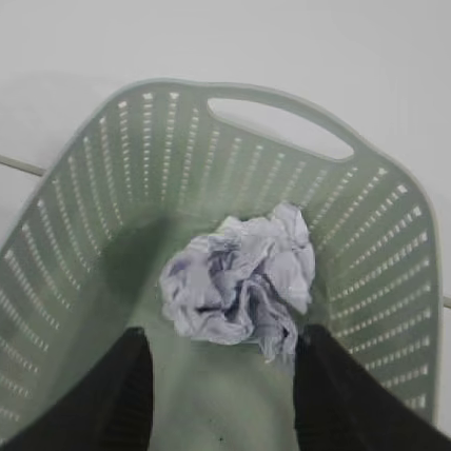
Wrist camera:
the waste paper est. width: 66 mm
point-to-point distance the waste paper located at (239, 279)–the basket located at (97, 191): 76 mm
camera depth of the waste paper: 237 mm
